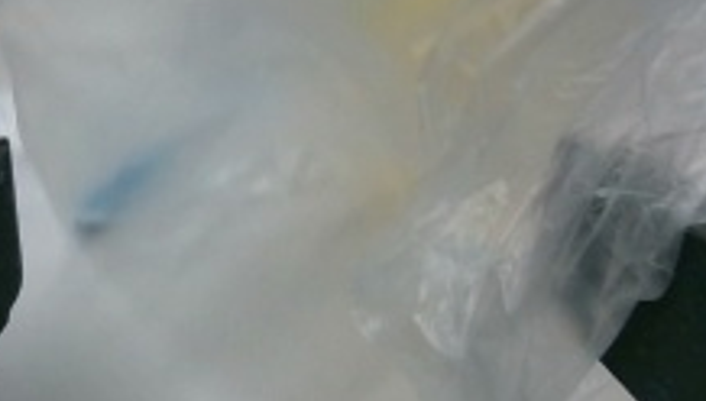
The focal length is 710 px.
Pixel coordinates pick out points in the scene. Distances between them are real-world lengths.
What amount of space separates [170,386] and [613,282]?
165 mm

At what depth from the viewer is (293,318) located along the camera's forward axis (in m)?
0.24

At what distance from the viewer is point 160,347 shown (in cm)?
22.8

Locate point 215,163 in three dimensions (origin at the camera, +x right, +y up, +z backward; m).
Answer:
(-0.057, 0.015, -0.285)

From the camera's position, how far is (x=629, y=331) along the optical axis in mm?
93

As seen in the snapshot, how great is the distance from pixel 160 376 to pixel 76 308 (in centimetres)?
4.1

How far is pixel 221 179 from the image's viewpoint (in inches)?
11.04

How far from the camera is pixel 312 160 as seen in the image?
28.9cm

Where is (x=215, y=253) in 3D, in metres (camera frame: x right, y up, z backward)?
(-0.050, -0.019, -0.255)

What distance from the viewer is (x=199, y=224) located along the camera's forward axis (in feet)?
0.86

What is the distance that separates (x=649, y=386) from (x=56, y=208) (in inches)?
9.09

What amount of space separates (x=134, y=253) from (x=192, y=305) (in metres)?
0.03

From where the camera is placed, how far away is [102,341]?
0.749 ft

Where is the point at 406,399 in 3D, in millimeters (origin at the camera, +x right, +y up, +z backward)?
(14, -59, -223)

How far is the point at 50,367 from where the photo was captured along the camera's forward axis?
22.0 centimetres

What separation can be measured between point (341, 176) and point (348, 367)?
0.272ft

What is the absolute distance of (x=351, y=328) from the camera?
23.8 cm

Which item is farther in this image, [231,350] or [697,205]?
[231,350]

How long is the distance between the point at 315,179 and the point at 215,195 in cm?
4.0
